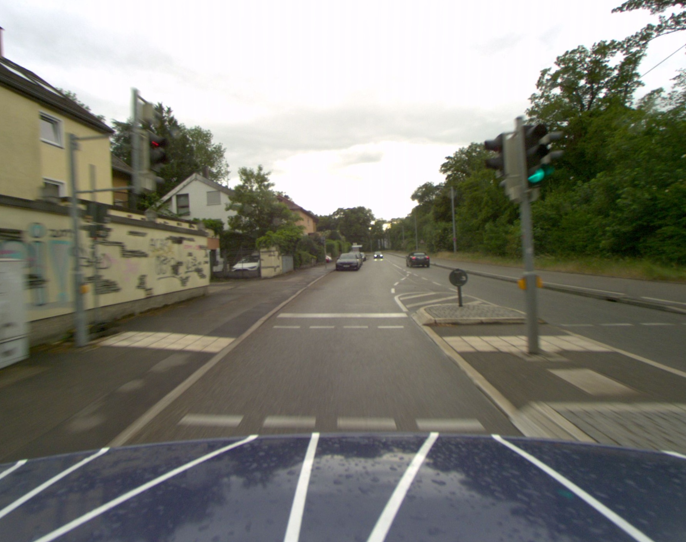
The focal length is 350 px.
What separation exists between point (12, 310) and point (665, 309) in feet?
42.0

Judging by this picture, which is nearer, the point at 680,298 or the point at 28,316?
the point at 28,316

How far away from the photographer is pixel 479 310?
10083 mm

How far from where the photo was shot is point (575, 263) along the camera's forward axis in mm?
18272

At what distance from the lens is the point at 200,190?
32.9 meters

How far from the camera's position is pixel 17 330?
4478mm

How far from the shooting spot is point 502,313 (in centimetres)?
942

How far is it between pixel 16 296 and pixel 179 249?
5.53 meters

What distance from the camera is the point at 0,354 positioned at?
4.24 m

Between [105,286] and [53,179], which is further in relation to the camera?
[53,179]

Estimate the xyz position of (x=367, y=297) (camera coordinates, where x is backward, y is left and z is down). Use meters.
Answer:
(-12.93, -0.83, 0.94)

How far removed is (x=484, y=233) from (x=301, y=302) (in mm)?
34387

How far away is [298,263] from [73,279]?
75.0ft

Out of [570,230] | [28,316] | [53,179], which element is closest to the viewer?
[28,316]

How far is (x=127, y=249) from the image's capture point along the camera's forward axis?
24.6ft

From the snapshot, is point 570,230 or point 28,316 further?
point 570,230

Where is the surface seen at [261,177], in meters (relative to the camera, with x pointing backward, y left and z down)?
(-27.41, 6.66, -7.51)

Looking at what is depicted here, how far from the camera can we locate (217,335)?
22.4ft

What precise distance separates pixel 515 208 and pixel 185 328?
6.47 metres

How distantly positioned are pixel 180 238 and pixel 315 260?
27.9 meters

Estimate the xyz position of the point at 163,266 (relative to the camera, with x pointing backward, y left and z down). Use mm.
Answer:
(-8973, 4818, -125)

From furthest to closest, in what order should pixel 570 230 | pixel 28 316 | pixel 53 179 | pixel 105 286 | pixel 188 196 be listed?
pixel 188 196 > pixel 570 230 > pixel 53 179 > pixel 105 286 > pixel 28 316

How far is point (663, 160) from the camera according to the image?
17.4 metres
